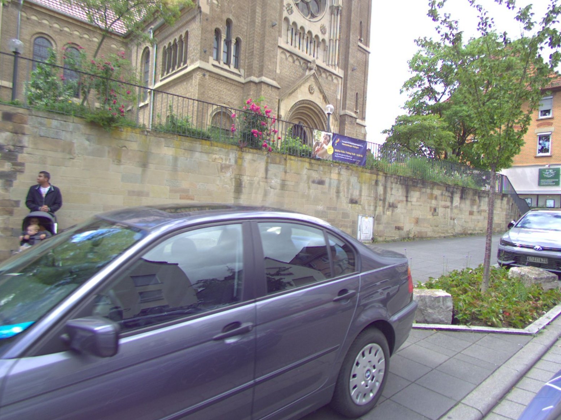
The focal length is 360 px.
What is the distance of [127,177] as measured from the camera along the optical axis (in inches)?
305

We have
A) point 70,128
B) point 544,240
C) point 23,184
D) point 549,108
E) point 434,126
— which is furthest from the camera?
point 549,108

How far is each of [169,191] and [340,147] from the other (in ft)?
19.4

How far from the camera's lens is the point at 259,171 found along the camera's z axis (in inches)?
385

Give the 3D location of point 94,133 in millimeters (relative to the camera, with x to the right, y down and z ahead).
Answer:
(-3886, -1543, 7352)

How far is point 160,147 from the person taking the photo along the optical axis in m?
8.14

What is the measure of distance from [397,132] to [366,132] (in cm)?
228

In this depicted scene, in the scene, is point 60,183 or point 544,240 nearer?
point 60,183

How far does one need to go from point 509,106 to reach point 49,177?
27.2 feet

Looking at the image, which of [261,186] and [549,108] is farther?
[549,108]

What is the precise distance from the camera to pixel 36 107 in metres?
6.87

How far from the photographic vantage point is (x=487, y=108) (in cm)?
595

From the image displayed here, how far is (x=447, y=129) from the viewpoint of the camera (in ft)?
76.1

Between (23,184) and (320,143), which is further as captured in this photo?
(320,143)

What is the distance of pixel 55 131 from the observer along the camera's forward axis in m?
6.93

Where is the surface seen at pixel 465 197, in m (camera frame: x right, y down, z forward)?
(8.17, -0.55, 16.07)

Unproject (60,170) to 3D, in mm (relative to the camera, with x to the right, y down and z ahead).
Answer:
(-4388, -762, 7006)

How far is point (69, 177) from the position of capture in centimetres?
709

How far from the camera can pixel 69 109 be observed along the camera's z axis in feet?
24.9

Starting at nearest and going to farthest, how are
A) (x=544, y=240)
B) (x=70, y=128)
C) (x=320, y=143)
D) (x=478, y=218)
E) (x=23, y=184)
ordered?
(x=23, y=184), (x=70, y=128), (x=544, y=240), (x=320, y=143), (x=478, y=218)

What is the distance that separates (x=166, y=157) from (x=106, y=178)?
1379 mm

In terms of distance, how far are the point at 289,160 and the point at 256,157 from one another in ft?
3.71

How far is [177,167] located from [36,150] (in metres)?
2.80
